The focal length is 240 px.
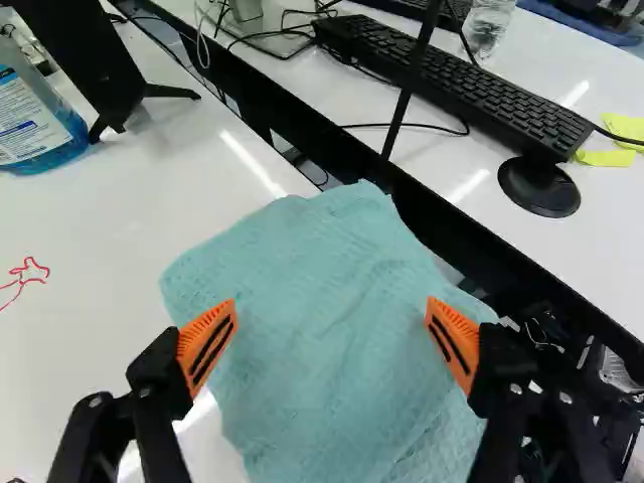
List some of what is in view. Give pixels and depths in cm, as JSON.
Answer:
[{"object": "white table", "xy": [120, 217], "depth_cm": 25.4}, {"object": "towel", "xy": [333, 302], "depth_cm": 18.8}]

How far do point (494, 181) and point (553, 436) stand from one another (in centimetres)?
25.4

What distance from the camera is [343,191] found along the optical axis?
0.799 feet

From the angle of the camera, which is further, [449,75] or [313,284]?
[449,75]

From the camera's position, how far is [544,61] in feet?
1.333

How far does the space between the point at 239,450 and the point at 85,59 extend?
352 millimetres

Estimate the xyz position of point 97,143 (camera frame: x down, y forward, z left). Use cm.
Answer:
(-14.3, 31.0, 31.1)

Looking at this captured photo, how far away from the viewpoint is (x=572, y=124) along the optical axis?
290mm

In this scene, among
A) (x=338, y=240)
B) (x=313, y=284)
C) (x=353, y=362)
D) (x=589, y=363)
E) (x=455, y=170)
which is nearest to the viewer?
(x=353, y=362)

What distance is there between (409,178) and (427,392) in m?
0.216

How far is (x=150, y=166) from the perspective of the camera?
290 mm

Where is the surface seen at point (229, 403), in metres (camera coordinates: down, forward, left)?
(0.105, 0.166, 0.070)

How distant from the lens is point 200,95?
0.360m

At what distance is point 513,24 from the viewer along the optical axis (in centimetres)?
48.1

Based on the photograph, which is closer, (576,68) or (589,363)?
(576,68)

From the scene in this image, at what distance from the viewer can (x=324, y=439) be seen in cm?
15.0

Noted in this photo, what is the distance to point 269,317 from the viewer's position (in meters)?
0.184

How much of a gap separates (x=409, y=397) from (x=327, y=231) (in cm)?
14.1
